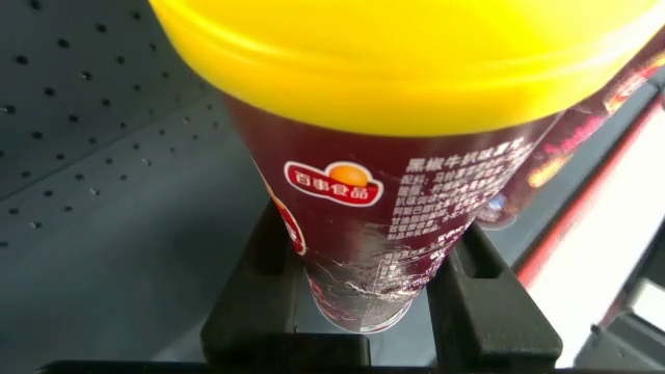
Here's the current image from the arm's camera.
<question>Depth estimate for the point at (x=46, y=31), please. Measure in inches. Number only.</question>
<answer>8.0</answer>
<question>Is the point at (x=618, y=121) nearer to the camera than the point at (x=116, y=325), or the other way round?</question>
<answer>point at (x=116, y=325)</answer>
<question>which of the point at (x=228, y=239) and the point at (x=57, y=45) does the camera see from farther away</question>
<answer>point at (x=228, y=239)</answer>
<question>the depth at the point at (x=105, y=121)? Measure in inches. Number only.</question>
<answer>10.3</answer>
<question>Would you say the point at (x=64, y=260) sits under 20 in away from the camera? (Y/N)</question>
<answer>Y</answer>
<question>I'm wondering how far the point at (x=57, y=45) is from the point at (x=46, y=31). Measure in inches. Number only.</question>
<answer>0.4</answer>
